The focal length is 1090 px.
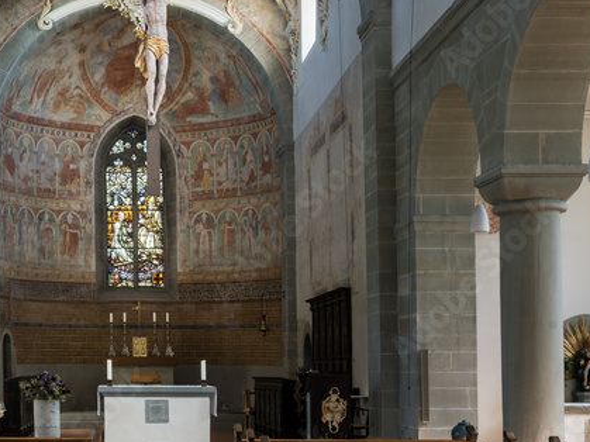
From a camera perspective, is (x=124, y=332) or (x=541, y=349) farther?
(x=124, y=332)

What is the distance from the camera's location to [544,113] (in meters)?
9.69

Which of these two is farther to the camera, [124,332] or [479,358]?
[124,332]

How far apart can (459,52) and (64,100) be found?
13.6 m

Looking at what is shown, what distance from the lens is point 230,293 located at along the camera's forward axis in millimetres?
23049

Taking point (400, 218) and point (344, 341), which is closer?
point (400, 218)

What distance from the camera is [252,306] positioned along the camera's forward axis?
22685 mm

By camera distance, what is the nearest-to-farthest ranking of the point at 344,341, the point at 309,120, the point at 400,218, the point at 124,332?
the point at 400,218 < the point at 344,341 < the point at 309,120 < the point at 124,332

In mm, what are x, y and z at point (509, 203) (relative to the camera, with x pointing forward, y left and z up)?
(9675, -1806, 144)

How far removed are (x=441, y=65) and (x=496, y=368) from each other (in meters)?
4.42

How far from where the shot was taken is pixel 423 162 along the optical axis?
1240 centimetres

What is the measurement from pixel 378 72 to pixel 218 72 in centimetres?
976

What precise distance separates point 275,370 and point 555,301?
42.1 feet

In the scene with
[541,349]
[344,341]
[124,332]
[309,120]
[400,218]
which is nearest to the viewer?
[541,349]

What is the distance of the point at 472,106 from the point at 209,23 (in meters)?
12.0

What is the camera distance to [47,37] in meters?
21.3

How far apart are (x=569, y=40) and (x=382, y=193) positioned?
4.29 metres

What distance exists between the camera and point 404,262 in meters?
12.9

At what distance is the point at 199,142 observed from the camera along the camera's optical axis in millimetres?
23470

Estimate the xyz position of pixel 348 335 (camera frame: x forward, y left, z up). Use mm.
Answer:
(15461, -735, -1616)

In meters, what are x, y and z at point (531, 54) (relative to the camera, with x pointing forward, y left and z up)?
(9.43, -1.93, 1.37)

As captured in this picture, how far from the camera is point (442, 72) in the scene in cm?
1149

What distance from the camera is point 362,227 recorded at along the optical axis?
1432cm
